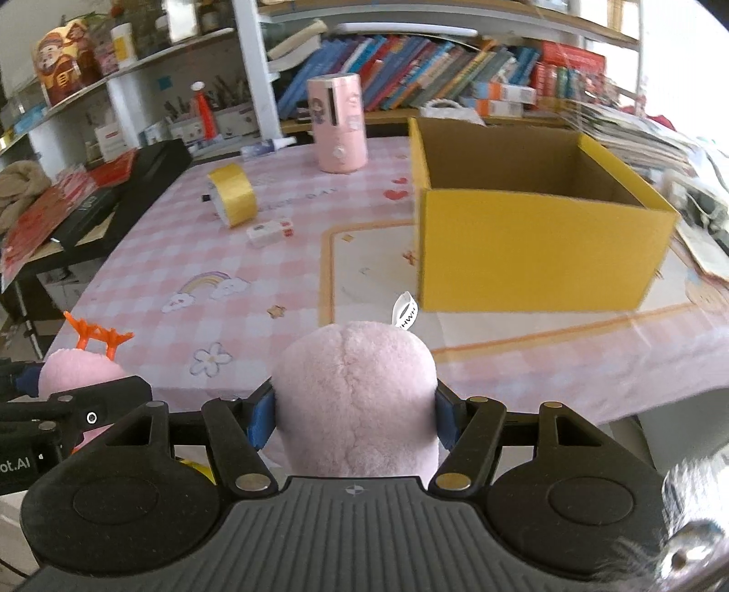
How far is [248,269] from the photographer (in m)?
0.368

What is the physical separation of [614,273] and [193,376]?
381mm

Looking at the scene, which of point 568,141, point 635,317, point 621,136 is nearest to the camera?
point 635,317

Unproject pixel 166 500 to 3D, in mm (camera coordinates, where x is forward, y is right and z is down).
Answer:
(47, -34, 36)

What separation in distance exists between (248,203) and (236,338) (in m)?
0.197

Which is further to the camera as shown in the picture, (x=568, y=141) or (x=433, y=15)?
(x=433, y=15)

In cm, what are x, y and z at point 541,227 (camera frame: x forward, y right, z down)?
(21.8, 13.8, -5.5)

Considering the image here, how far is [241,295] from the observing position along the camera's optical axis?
0.337 meters

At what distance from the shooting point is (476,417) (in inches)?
3.22

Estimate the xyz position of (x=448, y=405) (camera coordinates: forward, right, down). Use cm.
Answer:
(9.8, 2.9, 3.1)

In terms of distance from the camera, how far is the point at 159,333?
0.309 metres

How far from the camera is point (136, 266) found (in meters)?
0.407

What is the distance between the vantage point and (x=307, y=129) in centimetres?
67.2

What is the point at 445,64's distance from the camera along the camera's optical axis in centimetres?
61.4

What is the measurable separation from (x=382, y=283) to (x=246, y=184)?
220 mm

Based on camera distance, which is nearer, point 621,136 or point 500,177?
point 500,177

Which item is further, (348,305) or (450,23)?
(450,23)

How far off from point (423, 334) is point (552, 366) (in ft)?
0.372

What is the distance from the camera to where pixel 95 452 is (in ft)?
0.179

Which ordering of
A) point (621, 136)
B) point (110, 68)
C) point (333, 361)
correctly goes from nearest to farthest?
point (333, 361) < point (621, 136) < point (110, 68)

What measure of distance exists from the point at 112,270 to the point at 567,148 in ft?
2.153

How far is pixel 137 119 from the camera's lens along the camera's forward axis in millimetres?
706

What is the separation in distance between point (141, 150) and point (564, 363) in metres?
0.914
